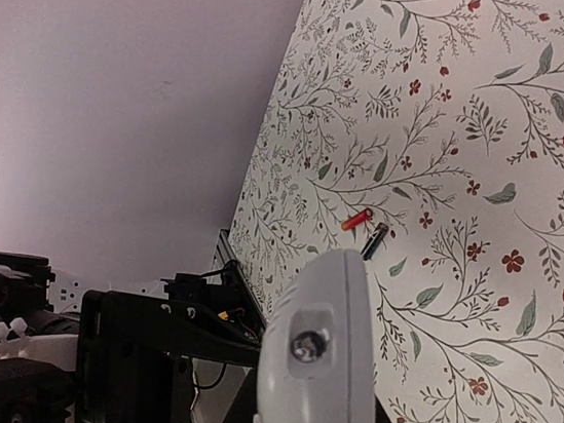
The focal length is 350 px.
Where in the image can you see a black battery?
(375,239)
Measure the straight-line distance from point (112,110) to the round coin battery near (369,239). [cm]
I can't spot any round coin battery.
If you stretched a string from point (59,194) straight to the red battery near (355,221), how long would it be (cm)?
62.0cm
